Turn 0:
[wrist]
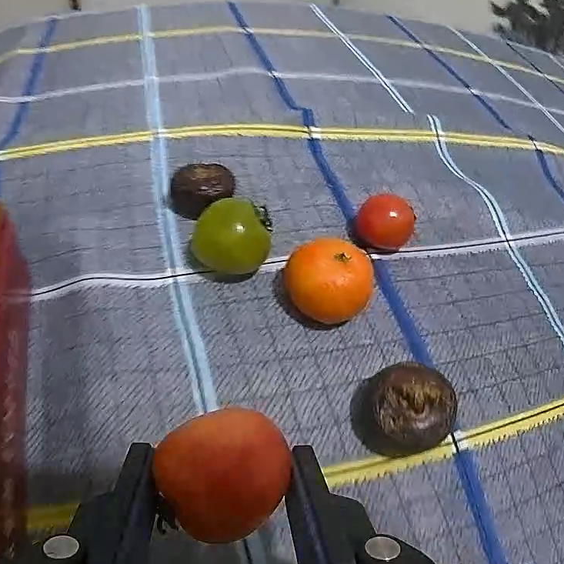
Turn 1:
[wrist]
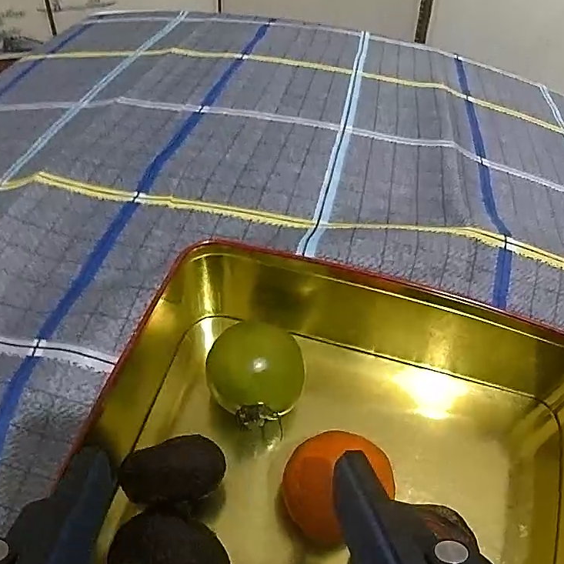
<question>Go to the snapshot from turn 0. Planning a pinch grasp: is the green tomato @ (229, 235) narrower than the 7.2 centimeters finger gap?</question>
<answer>yep</answer>
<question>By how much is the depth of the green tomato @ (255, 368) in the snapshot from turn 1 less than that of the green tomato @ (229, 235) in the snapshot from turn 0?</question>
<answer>5.0 centimeters</answer>
